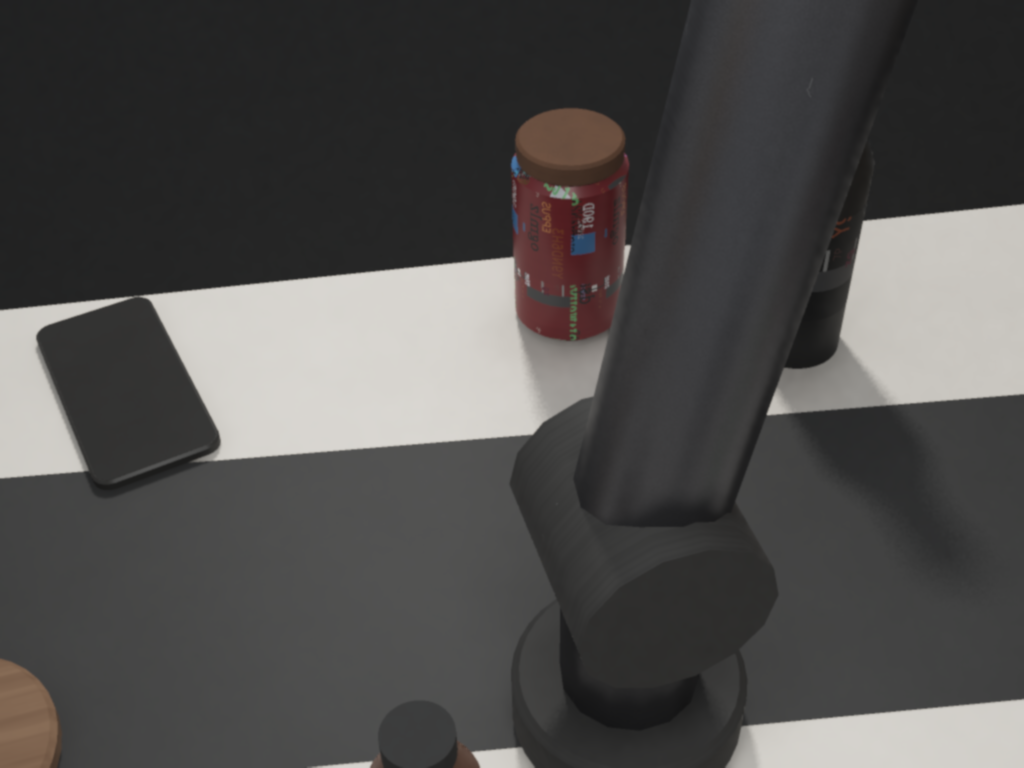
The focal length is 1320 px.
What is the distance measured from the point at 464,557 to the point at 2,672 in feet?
0.801

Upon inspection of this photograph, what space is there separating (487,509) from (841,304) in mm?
254

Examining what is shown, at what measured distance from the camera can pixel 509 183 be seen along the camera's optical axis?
243.6 cm

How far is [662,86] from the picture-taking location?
8.768ft

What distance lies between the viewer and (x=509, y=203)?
2.391 metres

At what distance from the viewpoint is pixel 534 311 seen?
84.1cm

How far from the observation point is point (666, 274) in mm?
445

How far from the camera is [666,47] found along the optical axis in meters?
2.786

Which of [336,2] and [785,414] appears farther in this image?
[336,2]

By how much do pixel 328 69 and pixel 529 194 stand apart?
6.822 feet

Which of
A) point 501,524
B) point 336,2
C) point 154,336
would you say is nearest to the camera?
point 501,524

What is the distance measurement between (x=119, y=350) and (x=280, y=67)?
203.2 cm

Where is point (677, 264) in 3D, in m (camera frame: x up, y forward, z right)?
(0.040, 0.439, 0.055)

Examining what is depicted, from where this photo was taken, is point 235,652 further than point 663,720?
Yes

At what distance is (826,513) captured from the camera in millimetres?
744

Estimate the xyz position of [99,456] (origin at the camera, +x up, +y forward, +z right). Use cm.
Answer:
(-4.3, 77.7, -24.4)

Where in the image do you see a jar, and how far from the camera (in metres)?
[569, 222], 0.783 metres

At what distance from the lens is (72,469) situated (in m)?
0.782
